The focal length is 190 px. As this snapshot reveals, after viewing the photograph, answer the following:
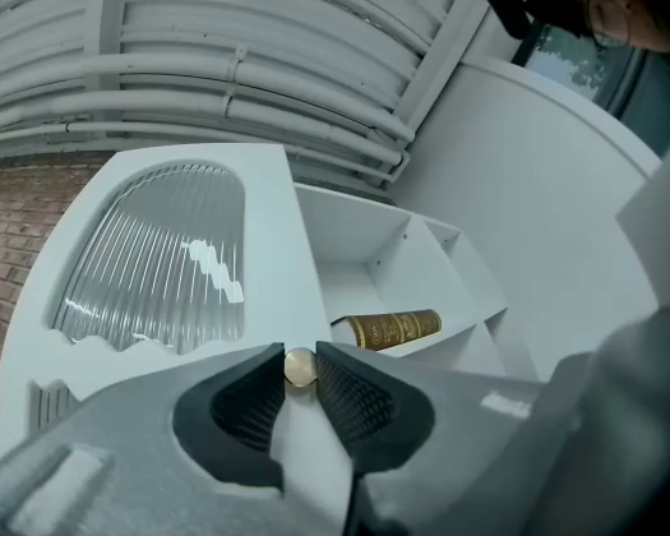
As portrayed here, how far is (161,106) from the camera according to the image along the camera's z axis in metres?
0.428

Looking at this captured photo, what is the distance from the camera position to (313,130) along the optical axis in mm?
766

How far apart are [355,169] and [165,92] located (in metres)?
1.025

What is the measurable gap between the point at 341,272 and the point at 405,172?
3.530ft

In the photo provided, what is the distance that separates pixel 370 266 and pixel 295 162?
0.781 m

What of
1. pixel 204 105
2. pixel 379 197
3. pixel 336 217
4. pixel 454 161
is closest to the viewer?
pixel 336 217

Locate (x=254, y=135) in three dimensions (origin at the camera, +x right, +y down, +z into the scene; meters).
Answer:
(-0.369, -0.630, 0.740)

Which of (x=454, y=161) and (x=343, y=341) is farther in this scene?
(x=454, y=161)

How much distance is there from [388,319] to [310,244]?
31.3 cm

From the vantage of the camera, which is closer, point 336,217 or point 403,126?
point 336,217

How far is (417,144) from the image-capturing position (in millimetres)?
1163

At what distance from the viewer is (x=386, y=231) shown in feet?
1.832

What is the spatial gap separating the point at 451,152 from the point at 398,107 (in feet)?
1.667

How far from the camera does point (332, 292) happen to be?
0.558 meters

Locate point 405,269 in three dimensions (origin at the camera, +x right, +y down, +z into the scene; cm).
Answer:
(20.5, 0.7, 56.1)

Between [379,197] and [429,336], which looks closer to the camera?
[429,336]

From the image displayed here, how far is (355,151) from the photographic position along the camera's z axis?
0.929 meters

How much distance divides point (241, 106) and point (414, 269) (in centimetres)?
90.3

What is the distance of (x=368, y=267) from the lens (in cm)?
67.7

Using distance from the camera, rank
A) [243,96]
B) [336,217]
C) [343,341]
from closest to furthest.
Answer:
[343,341]
[336,217]
[243,96]

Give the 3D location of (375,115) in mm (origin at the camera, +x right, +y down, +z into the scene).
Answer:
(222, -729, 775)

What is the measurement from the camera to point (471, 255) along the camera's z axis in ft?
2.105

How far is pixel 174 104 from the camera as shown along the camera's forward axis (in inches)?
17.57
